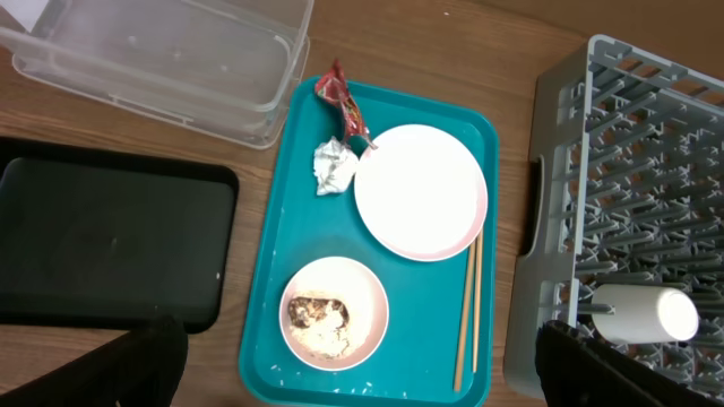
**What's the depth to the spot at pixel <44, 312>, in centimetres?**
38.3

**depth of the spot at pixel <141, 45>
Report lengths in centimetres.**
47.2

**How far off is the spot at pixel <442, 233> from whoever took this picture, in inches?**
19.5

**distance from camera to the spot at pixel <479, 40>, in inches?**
23.5

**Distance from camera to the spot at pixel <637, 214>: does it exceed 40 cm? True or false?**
true

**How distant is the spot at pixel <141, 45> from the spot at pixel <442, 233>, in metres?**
0.465

